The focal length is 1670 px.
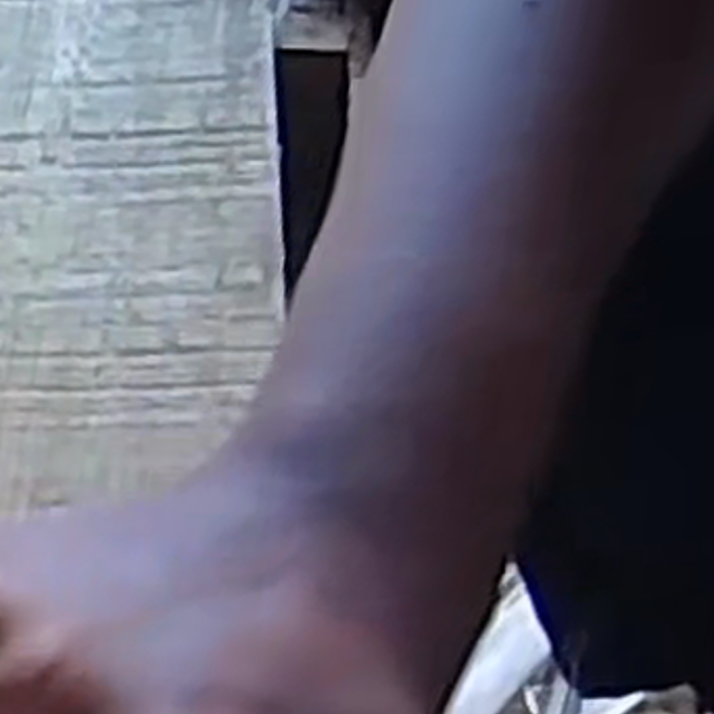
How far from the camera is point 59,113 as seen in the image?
442 mm

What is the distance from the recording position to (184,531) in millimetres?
282

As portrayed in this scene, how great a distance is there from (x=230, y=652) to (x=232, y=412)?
0.142 m

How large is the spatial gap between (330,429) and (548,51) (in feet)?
0.324

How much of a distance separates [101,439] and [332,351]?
0.089 m

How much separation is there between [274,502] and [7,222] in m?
0.160

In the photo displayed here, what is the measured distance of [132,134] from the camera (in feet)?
1.441

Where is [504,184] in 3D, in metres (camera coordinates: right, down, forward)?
(0.029, -0.034, 0.338)

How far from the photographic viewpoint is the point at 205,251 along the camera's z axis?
41.9 cm

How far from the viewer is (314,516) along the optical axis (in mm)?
290

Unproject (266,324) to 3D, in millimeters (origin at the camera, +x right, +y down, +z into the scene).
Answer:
(-22, -8, 407)

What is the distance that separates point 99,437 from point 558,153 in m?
0.123

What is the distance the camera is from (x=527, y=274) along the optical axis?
0.330m

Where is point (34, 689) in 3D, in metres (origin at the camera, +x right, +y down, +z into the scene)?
(-0.046, 0.048, 0.237)

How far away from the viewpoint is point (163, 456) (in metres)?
0.383

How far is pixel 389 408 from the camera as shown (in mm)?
309

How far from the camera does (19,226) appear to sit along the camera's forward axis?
0.420m
